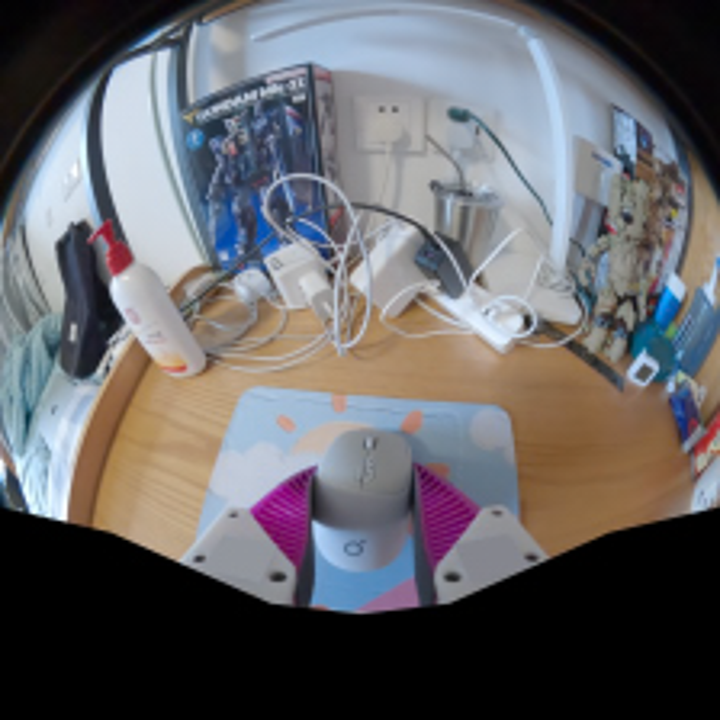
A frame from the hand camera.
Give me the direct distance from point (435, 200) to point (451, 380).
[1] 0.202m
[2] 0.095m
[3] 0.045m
[1] 0.202m
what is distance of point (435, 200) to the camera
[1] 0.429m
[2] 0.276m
[2] 0.276m
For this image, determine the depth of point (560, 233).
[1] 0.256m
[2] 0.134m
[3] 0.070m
[1] 0.256m
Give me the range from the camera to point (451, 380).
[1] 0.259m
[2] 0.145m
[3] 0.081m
[1] 0.259m
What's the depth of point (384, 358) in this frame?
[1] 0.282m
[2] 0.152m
[1] 0.282m
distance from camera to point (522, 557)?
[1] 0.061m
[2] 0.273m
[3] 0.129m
[1] 0.061m
